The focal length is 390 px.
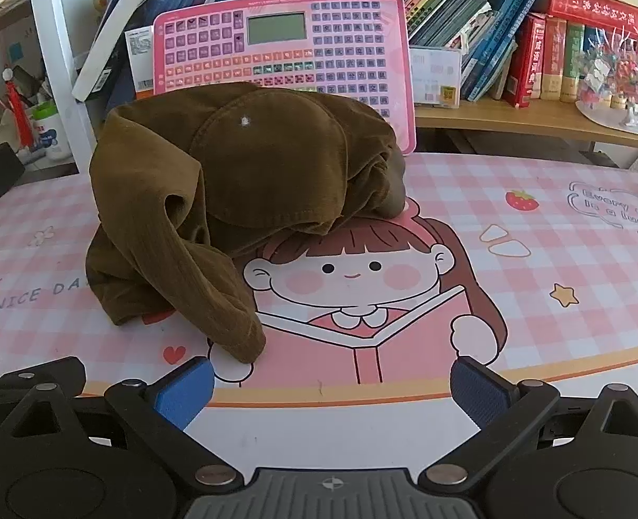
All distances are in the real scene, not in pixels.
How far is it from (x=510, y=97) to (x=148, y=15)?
1.765ft

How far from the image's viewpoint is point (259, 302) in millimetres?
290

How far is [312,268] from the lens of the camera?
12.37 inches

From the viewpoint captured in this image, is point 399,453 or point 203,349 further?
point 203,349

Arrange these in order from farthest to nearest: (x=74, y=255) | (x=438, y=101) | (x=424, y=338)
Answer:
(x=438, y=101) → (x=74, y=255) → (x=424, y=338)

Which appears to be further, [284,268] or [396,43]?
[396,43]

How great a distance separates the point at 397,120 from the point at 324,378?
330 millimetres

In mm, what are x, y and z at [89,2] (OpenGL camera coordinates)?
(-377, 419, -458)

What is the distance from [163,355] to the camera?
25.5cm

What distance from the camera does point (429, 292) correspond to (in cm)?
28.5

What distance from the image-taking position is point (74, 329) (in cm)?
27.5

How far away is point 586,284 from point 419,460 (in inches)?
8.38

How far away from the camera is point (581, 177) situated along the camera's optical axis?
0.415 m

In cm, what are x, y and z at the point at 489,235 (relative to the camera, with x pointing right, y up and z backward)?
(15.5, 2.2, -33.4)

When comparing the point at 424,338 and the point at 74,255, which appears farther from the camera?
the point at 74,255

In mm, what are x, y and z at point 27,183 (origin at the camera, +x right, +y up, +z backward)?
(-507, 134, -536)

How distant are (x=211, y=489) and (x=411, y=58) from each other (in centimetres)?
50.9

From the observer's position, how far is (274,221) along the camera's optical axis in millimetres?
292

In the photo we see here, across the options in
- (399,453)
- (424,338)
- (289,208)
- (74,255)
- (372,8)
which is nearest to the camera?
(399,453)

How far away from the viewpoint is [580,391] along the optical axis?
0.673 feet

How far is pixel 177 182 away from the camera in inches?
7.70

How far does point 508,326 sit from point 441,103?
0.339 metres

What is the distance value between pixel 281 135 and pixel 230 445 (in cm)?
22.6
